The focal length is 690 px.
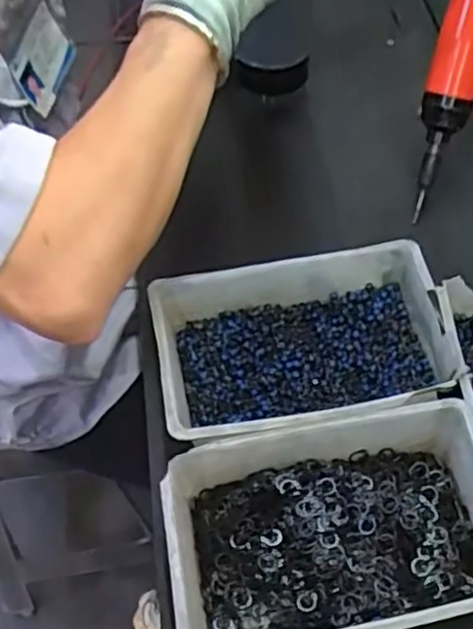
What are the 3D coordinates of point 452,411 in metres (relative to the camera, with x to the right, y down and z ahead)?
(0.145, 0.067, 0.449)

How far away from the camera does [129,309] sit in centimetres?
77.5

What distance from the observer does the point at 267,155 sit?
2.618 ft

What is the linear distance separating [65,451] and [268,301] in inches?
13.95

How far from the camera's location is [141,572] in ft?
3.555

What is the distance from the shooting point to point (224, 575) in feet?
1.355

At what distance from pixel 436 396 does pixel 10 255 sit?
0.277 metres

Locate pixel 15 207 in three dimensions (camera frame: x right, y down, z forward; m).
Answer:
(-0.118, -0.051, 0.405)

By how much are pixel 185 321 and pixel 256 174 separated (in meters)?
0.312

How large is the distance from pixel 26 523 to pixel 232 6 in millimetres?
1121

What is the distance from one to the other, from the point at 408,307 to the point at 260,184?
31.9 centimetres

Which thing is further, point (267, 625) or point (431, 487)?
point (431, 487)

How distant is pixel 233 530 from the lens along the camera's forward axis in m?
0.423

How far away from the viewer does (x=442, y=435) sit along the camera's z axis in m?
0.459

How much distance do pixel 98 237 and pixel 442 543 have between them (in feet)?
0.920

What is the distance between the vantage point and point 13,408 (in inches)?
28.21

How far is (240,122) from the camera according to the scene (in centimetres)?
76.5

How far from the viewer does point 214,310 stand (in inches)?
21.67

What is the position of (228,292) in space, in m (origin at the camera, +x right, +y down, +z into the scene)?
(-0.005, -0.011, 0.543)
